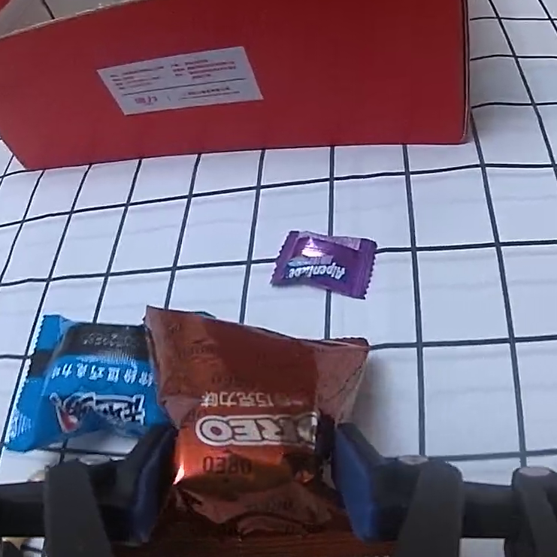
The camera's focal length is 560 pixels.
<question>Estimate the distance between the camera and the blue packet at (89, 378).</question>
<answer>about 205 millimeters</answer>
<question>Of the small purple candy at (340, 266) and the brown packet at (248, 395), which sits deeper in the scene?</question>
<answer>the small purple candy</answer>
<question>The small purple candy at (340, 266) length?</question>
<answer>about 43 millimeters</answer>
